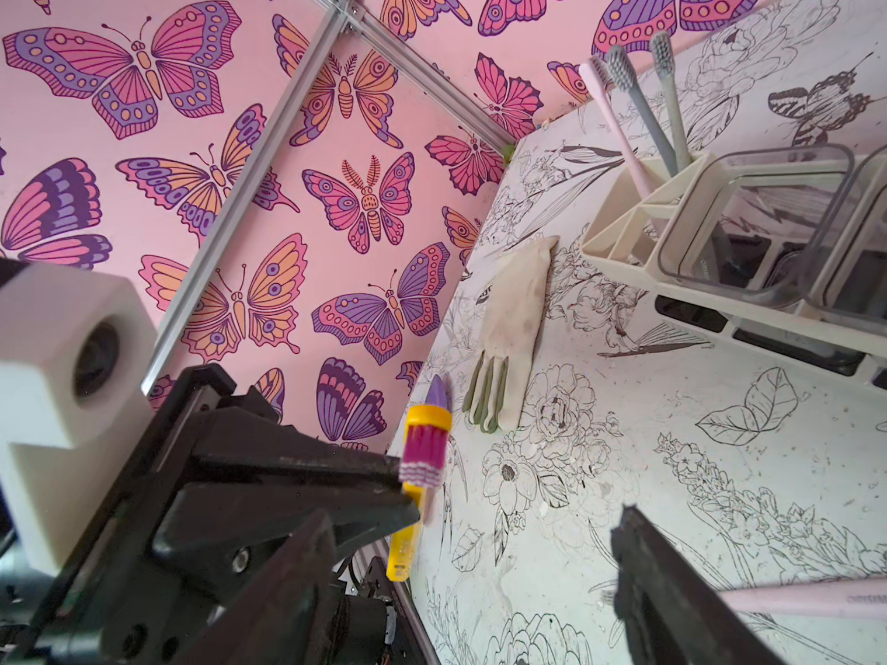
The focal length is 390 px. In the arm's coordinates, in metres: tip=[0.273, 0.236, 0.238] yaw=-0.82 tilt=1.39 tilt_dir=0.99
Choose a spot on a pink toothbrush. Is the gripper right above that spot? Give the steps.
Pink toothbrush: pixel (869, 599)
Where the gripper would land: (850, 648)
Offset right in the picture ≈ 0.018 m
Offset up in the picture ≈ 0.015 m
Picture right, in the arm's axes = (cos(yaw), sin(yaw)) = (cos(-0.82), sin(-0.82)) = (0.682, -0.731)
Picture up, in the arm's axes = (-sin(yaw), cos(yaw)) = (0.731, 0.682)
Move = offset right × picture right + offset up × picture up = 0.018 × (0.682, -0.731) + 0.015 × (0.731, 0.682) = (0.023, -0.003) m
Goal = tip + move = (0.273, 0.236) + (0.023, -0.003) = (0.296, 0.233) m
Length of the move = √(0.023² + (-0.003)²) = 0.023 m
Lined up (within 0.02 m)? 0.023 ≥ 0.02, so no
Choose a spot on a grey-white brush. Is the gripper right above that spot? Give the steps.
Grey-white brush: pixel (671, 69)
Where the gripper would land: (850, 648)
Offset right in the picture ≈ 0.100 m (measured parallel to the ground, though from here the point appears left of the landing spot)
Offset up in the picture ≈ 0.211 m
Picture right, in the arm's axes = (cos(yaw), sin(yaw)) = (cos(-0.82), sin(-0.82)) = (0.682, -0.731)
Picture up, in the arm's axes = (-sin(yaw), cos(yaw)) = (0.731, 0.682)
Move = offset right × picture right + offset up × picture up = 0.100 × (0.682, -0.731) + 0.211 × (0.731, 0.682) = (0.222, 0.071) m
Goal = tip + move = (0.273, 0.236) + (0.222, 0.071) = (0.495, 0.307) m
Length of the move = √(0.222² + 0.071²) = 0.233 m
Lined up (within 0.02 m)? 0.233 ≥ 0.02, so no
